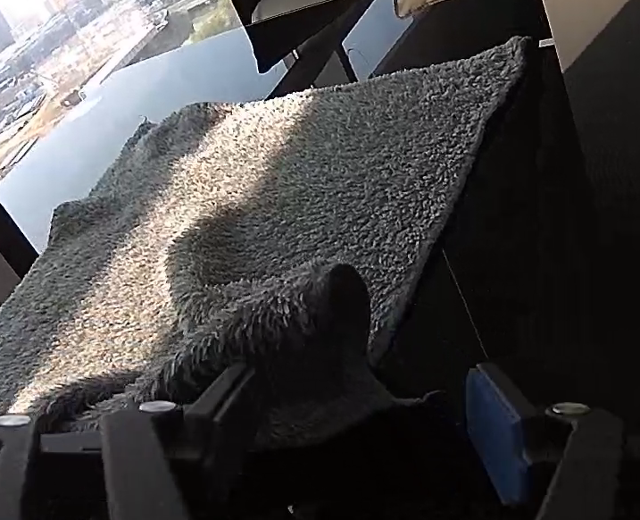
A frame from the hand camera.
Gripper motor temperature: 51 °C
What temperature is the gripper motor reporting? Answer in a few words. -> 51 °C
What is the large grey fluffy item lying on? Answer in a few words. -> On a dark surface
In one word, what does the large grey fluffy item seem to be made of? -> Fabric
How long would a straight line from the towel seen at 246,213 to the surface at 585,423 be (centimeters)? -> 21.7
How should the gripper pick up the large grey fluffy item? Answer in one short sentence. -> Pinch a raised fold firmly and lift it slowly.
